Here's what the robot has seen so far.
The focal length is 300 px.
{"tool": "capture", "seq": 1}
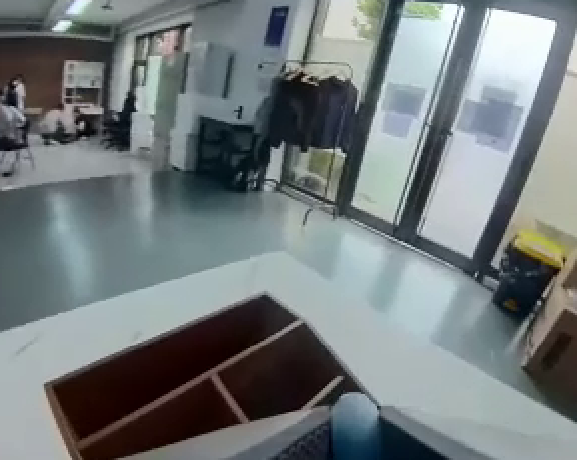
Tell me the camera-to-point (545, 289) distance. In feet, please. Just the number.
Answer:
6
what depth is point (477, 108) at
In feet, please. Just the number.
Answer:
7
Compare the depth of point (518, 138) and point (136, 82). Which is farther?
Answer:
point (136, 82)
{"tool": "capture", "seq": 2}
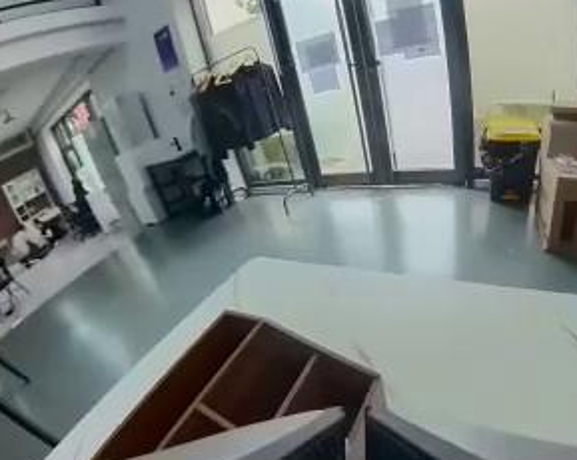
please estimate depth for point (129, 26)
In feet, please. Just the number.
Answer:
10
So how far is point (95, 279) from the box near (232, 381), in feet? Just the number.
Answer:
12
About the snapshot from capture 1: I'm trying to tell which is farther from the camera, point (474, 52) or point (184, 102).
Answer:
point (184, 102)
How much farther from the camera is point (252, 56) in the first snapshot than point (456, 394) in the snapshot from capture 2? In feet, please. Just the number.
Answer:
10
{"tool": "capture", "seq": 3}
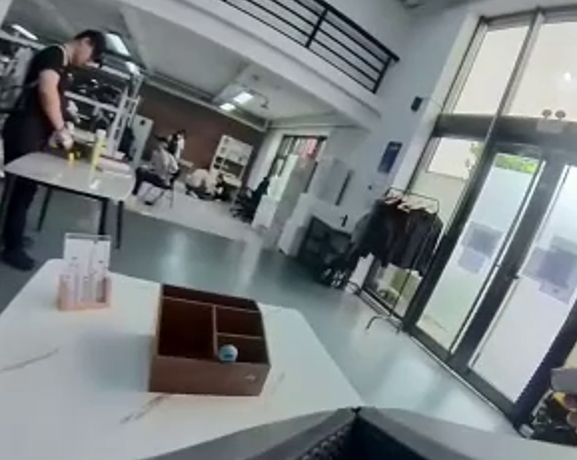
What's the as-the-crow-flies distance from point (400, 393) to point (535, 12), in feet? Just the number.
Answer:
15
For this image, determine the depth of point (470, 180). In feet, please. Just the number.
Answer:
10
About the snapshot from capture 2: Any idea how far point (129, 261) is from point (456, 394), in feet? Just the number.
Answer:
12
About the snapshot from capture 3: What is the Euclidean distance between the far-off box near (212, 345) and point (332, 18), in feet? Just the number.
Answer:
16
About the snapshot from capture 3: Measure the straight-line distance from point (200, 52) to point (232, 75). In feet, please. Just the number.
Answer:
2
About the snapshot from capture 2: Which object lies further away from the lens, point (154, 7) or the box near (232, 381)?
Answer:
point (154, 7)
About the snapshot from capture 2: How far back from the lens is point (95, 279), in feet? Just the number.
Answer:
10
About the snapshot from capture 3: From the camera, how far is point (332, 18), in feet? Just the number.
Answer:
13
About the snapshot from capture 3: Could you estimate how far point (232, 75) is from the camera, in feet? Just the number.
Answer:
17
